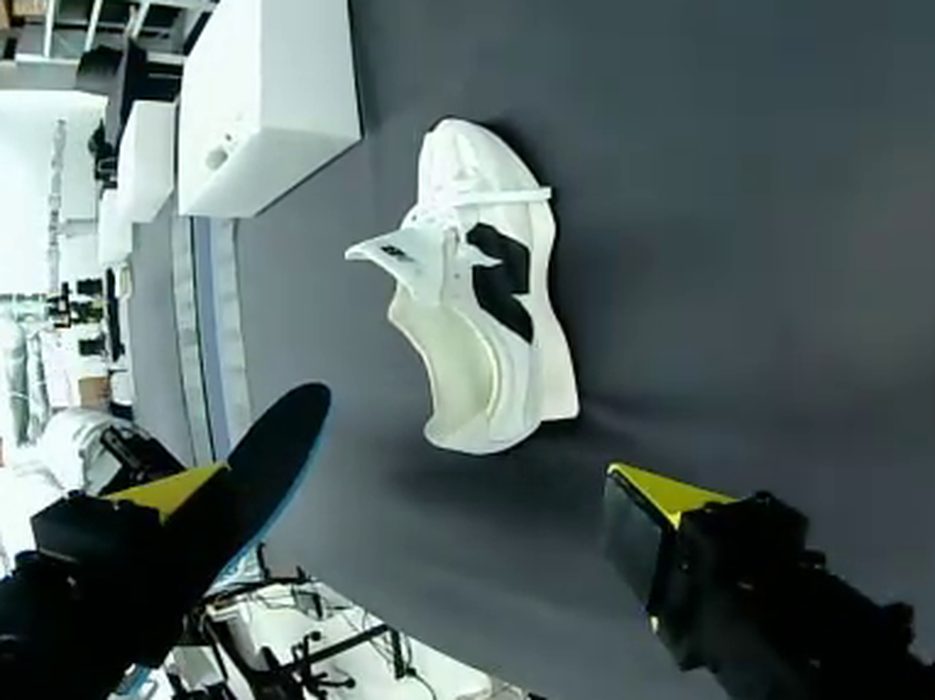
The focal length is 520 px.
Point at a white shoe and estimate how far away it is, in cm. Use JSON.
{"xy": [476, 312], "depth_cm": 36.8}
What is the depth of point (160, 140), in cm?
147.0
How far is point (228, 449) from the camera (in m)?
1.136
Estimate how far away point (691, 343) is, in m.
0.328
